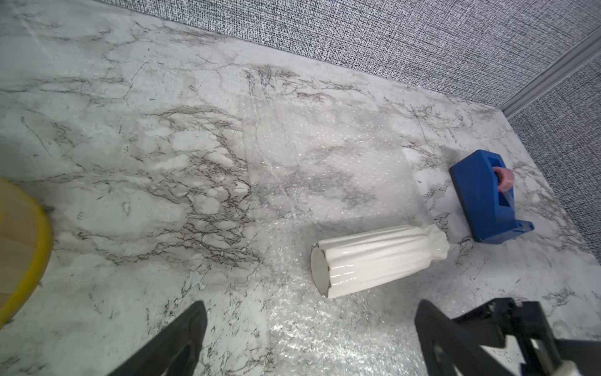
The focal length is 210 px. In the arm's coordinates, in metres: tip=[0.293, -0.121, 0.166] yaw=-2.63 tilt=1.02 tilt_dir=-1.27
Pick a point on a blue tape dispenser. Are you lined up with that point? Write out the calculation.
Blue tape dispenser: at (487, 199)
Going straight down, the gripper lands at: (259, 312)
Error right in the picture ≈ 0.360 m
Error up in the picture ≈ 0.159 m
Picture right, in the arm's axes = (cos(yaw), sin(yaw)) = (cos(-2.63), sin(-2.63)) = (-0.872, -0.490)
Picture up, in the arm's axes = (-sin(yaw), cos(yaw)) = (0.490, -0.872)
Move = error right × picture right + error up × picture up = 0.360 × (-0.872, -0.490) + 0.159 × (0.490, -0.872) = (-0.236, -0.315) m
New position = tip + move = (0.293, -0.121) + (-0.236, -0.315) = (0.057, -0.436) m
Length of the move = √((-0.236)² + (-0.315)²) = 0.394 m
Lined up (within 0.02 m)? 0.394 ≥ 0.02, so no
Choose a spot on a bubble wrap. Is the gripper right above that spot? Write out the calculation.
Bubble wrap: at (325, 162)
Going straight down, the gripper lands at: (259, 312)
Error right in the picture ≈ 0.081 m
Error up in the picture ≈ 0.194 m
Picture right, in the arm's axes = (cos(yaw), sin(yaw)) = (cos(-2.63), sin(-2.63)) = (-0.872, -0.490)
Picture up, in the arm's axes = (-sin(yaw), cos(yaw)) = (0.490, -0.872)
Move = error right × picture right + error up × picture up = 0.081 × (-0.872, -0.490) + 0.194 × (0.490, -0.872) = (0.024, -0.209) m
New position = tip + move = (0.293, -0.121) + (0.024, -0.209) = (0.317, -0.330) m
Length of the move = √(0.024² + (-0.209)²) = 0.210 m
Lined up (within 0.02 m)? 0.210 ≥ 0.02, so no
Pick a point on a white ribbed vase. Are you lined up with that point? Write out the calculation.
White ribbed vase: at (377, 260)
Going straight down, the gripper lands at: (259, 312)
Error right in the picture ≈ 0.117 m
Error up in the picture ≈ 0.047 m
Picture right, in the arm's axes = (cos(yaw), sin(yaw)) = (cos(-2.63), sin(-2.63)) = (-0.872, -0.490)
Picture up, in the arm's axes = (-sin(yaw), cos(yaw)) = (0.490, -0.872)
Move = error right × picture right + error up × picture up = 0.117 × (-0.872, -0.490) + 0.047 × (0.490, -0.872) = (-0.079, -0.098) m
New position = tip + move = (0.293, -0.121) + (-0.079, -0.098) = (0.214, -0.219) m
Length of the move = √((-0.079)² + (-0.098)²) = 0.126 m
Lined up (within 0.02 m)? 0.126 ≥ 0.02, so no
